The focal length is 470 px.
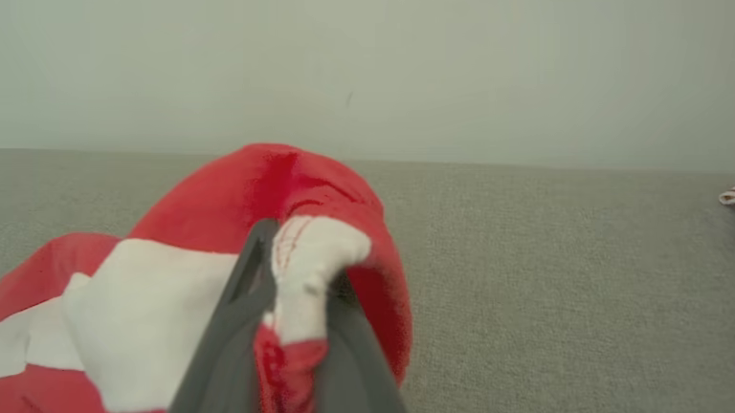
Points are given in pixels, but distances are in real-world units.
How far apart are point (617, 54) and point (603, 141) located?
8.9 centimetres

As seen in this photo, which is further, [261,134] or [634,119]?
[261,134]

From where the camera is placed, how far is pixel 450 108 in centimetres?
53.8

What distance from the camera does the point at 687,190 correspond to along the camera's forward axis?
14.36 inches

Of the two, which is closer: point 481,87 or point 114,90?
point 481,87

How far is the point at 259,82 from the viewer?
561 mm

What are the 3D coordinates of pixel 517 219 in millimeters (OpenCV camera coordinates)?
(101, 9, 336)

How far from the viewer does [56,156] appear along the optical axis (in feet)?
1.58

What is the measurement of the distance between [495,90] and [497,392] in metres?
0.37

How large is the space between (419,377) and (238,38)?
0.45 m

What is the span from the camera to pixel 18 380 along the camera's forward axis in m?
0.18

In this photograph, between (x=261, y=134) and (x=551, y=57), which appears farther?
(x=261, y=134)

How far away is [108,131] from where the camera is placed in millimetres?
642

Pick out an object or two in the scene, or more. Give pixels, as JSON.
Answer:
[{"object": "cloth", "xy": [142, 317]}]

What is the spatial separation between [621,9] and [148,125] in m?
0.56

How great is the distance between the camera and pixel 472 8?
481 millimetres

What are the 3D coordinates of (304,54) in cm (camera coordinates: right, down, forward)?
(-7.3, -17.4, 53.3)

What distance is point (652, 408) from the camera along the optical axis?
0.713 feet
